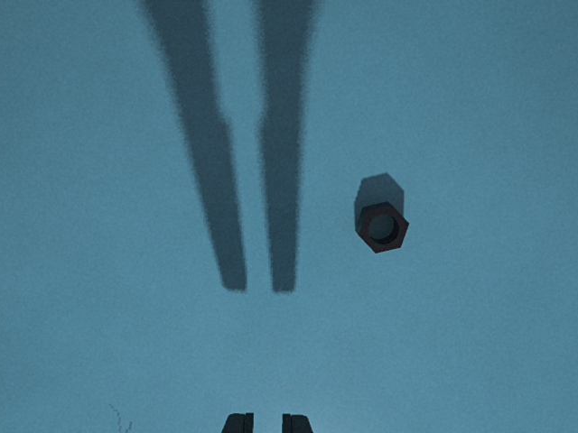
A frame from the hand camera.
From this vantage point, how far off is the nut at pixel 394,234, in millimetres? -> 145 millimetres
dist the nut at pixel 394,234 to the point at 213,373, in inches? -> 3 inches
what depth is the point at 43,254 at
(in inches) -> 6 inches
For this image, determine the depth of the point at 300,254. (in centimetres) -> 15 centimetres
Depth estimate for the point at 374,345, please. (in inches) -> 6 inches
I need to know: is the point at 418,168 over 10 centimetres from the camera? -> yes
